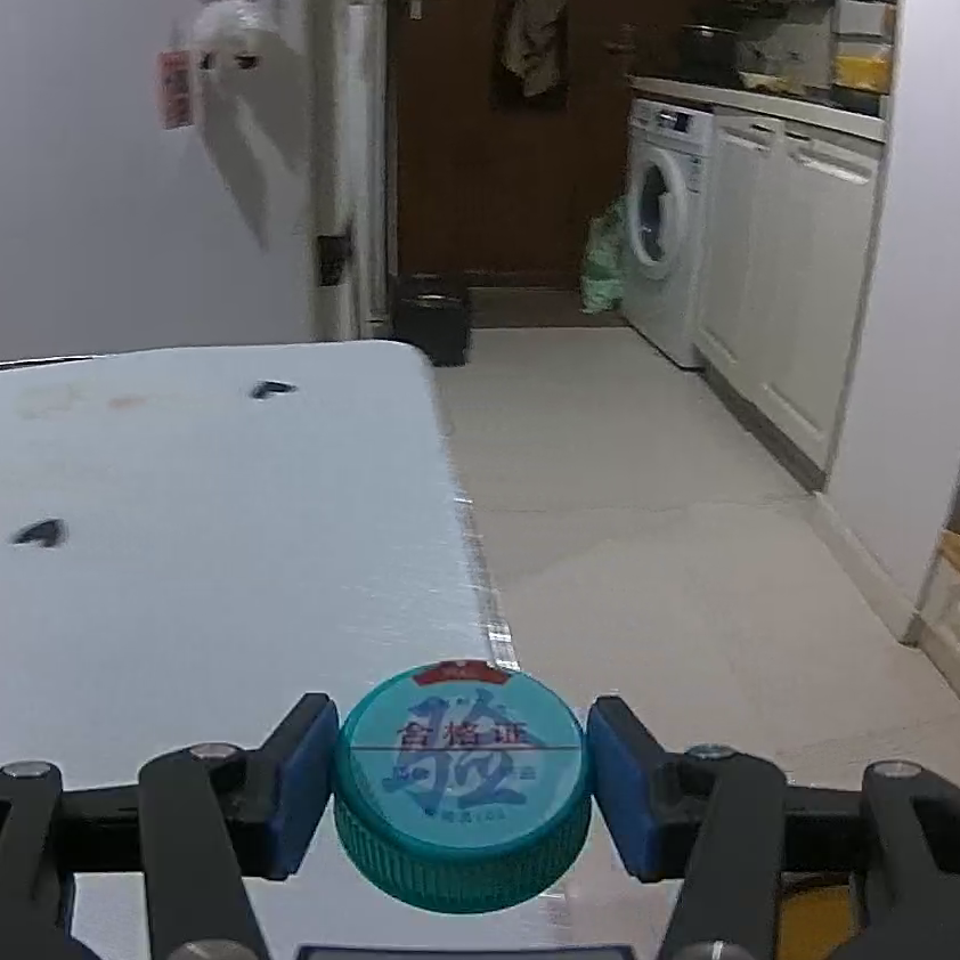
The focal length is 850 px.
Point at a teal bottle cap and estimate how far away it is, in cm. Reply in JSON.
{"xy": [462, 810], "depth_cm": 11.7}
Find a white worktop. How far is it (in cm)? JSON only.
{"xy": [9, 599], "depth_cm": 34.3}
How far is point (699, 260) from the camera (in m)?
2.439
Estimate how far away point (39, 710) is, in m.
0.284
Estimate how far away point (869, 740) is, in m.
1.284
